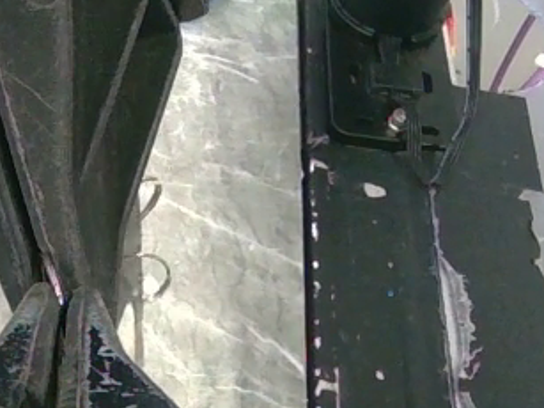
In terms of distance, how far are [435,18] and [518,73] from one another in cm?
6.3

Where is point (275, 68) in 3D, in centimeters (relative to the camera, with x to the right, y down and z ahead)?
(0.0, -7.8, 45.3)

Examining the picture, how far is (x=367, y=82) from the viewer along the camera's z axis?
444mm

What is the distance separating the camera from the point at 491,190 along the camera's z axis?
0.429 m

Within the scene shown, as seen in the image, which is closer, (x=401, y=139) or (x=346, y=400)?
(x=346, y=400)

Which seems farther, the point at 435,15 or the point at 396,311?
the point at 435,15

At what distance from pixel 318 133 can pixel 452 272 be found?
9.9 cm

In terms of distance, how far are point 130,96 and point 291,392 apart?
209mm

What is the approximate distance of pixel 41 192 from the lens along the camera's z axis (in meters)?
0.139

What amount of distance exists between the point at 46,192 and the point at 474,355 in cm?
27.5

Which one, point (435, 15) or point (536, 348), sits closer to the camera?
point (536, 348)

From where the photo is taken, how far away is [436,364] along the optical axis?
0.368 m

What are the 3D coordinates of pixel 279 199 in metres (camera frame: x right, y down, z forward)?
(0.002, -0.002, 0.402)

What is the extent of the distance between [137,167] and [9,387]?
3.43 inches

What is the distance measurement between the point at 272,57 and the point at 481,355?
0.198m

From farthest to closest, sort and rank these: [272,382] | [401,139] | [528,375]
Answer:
[401,139] > [528,375] > [272,382]

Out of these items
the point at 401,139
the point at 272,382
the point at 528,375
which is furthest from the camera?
the point at 401,139

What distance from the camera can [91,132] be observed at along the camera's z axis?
0.494ft

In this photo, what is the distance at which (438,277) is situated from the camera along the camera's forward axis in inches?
15.48

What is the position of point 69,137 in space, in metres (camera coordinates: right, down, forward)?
(-0.037, -0.012, 0.137)

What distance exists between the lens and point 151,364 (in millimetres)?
335

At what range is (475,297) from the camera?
0.390 m

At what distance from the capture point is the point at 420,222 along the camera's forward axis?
410 millimetres
